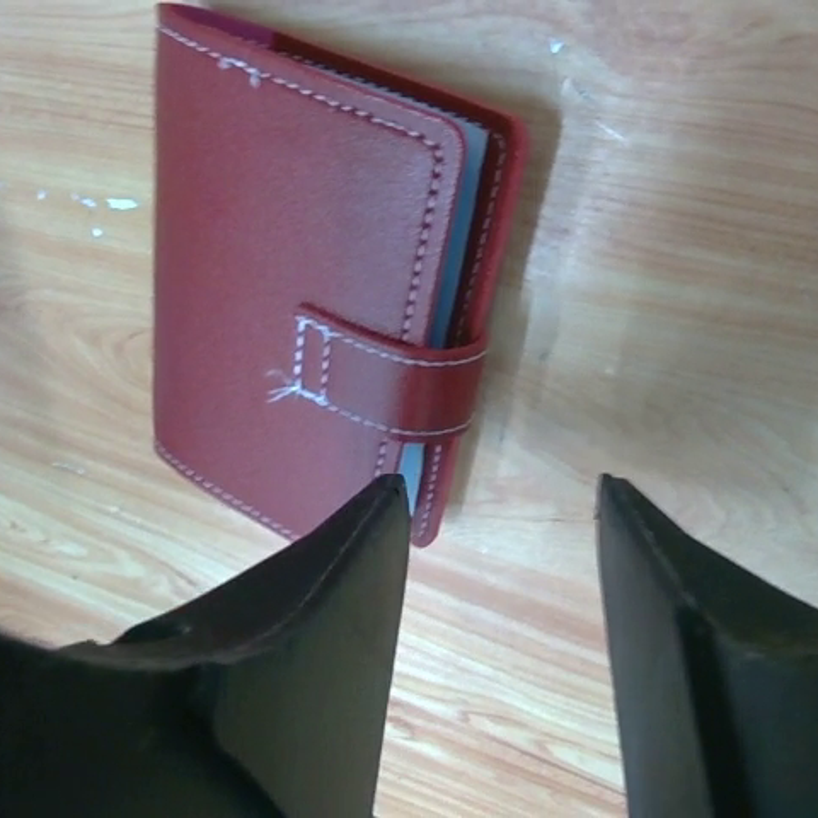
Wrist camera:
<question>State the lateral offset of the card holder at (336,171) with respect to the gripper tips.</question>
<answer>Left by 0.9 inches</answer>
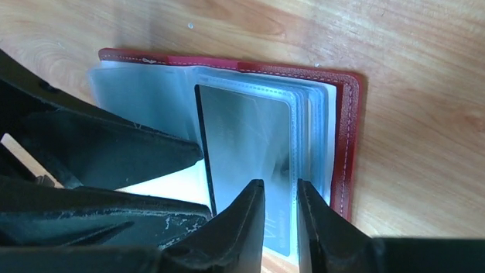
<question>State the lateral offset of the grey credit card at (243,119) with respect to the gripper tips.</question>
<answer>Left by 0.4 inches</answer>
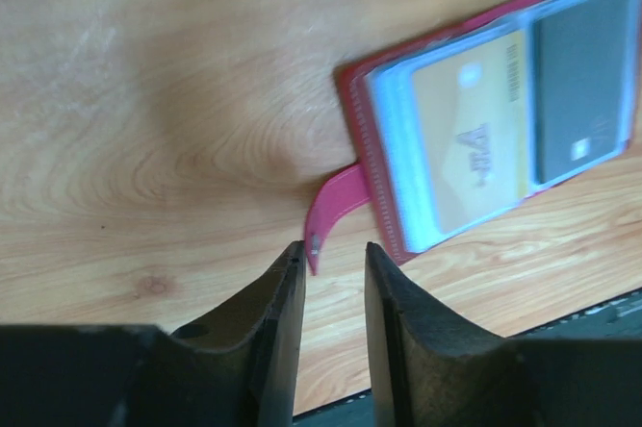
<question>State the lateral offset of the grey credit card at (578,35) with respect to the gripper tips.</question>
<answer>Right by 4.3 inches</answer>
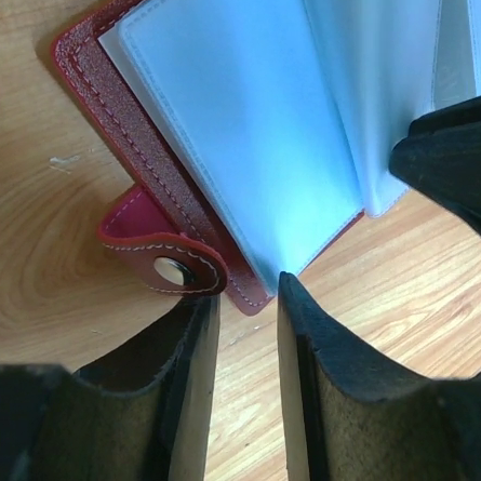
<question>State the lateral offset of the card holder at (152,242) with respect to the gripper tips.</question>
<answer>Left by 0.9 inches</answer>
